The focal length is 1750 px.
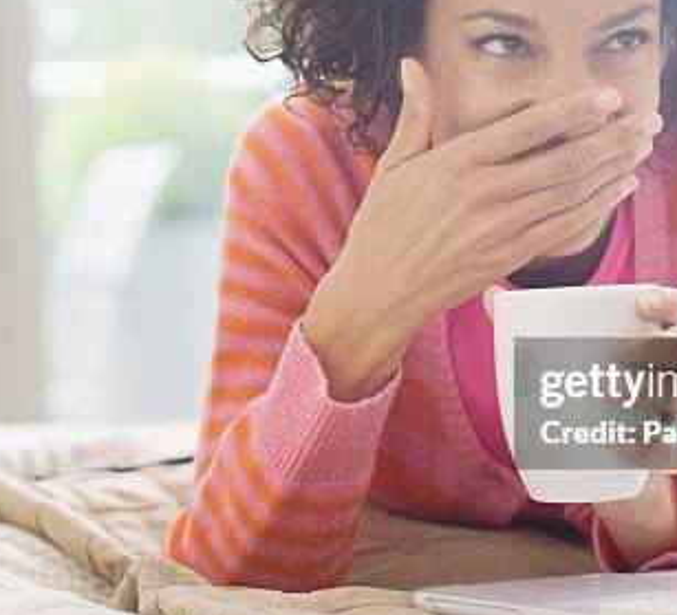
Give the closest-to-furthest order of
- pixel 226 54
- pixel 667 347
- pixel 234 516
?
1. pixel 667 347
2. pixel 234 516
3. pixel 226 54

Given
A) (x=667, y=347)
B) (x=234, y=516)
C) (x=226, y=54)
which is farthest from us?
(x=226, y=54)

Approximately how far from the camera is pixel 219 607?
2.51ft

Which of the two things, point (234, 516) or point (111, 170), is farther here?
point (111, 170)

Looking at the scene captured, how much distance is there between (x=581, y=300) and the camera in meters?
0.80

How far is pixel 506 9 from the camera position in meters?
0.92

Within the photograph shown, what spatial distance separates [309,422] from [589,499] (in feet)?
0.50

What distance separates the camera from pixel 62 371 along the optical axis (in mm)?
2686

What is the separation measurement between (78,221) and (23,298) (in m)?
0.14

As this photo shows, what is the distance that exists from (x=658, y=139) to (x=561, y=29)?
16cm

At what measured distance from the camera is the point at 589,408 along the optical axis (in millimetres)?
826

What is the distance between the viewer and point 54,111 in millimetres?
2652

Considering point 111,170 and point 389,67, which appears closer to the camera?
point 389,67

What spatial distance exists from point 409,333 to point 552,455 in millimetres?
103

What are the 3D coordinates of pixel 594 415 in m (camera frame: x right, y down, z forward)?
(0.12, 0.05, 0.83)

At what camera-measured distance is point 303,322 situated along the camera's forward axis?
92cm

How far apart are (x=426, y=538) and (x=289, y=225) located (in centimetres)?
22

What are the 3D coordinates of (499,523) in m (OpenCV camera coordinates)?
(0.11, 0.14, 1.15)

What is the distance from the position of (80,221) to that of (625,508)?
1.84 meters

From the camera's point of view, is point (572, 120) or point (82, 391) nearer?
point (572, 120)

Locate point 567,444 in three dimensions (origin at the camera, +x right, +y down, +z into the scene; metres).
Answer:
(0.11, 0.07, 0.86)

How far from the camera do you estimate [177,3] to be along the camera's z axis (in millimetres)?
2651

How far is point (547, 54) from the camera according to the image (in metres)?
0.91
